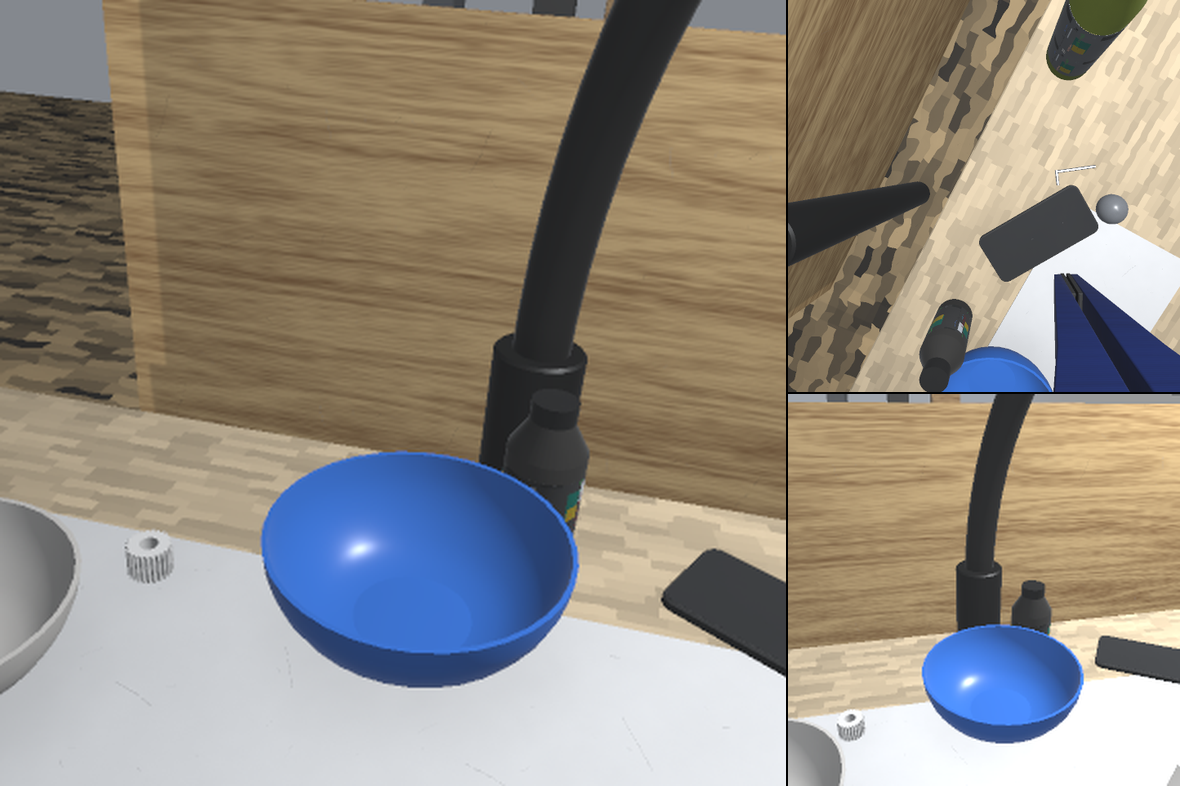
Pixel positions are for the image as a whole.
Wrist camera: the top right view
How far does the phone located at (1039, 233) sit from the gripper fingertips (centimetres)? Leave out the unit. 22.5
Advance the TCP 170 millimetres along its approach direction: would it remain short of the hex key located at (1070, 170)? yes
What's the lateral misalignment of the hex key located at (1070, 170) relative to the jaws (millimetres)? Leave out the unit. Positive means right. 64
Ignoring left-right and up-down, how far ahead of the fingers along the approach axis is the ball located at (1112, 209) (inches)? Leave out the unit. 7.5
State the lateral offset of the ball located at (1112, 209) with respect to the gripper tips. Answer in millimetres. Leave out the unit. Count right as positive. 106
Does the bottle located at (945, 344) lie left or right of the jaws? left
